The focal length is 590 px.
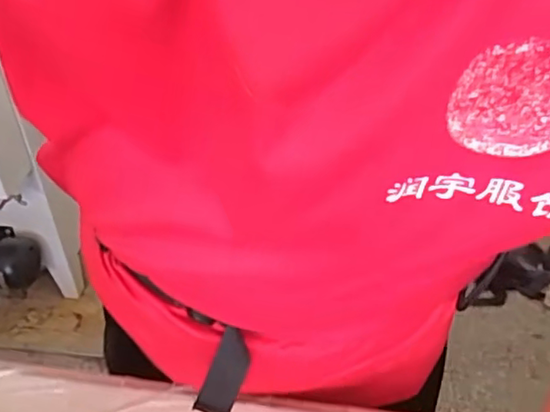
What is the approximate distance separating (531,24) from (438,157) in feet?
0.185

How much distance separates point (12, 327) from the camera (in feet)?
5.548

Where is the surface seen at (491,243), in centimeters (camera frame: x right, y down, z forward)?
(9.6, 1.6, 26.7)

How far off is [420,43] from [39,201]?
4.744 ft

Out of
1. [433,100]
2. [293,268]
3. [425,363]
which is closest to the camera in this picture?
[433,100]

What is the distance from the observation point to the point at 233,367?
1.251ft

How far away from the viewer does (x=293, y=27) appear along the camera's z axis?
0.188m

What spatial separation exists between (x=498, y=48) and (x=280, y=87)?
0.073m

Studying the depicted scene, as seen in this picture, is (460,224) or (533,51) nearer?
(533,51)

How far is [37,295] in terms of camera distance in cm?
180.4

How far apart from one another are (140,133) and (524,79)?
163 mm

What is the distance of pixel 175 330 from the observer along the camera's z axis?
1.326ft

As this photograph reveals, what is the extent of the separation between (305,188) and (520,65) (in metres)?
0.086

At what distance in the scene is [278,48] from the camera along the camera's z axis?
0.193 meters

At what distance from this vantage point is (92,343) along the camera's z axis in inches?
63.91

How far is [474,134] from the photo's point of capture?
0.225 metres

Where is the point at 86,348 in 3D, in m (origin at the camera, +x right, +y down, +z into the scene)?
(-0.519, 0.393, 1.607)

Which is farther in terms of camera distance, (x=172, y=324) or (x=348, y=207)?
(x=172, y=324)

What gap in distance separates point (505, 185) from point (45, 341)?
5.370 ft

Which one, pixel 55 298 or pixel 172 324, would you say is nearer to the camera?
pixel 172 324

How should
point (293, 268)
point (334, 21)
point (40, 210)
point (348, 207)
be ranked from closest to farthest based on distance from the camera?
point (334, 21), point (348, 207), point (293, 268), point (40, 210)

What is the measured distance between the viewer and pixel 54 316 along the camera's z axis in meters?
1.723

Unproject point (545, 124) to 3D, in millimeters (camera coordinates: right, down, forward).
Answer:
(97, -29, 218)
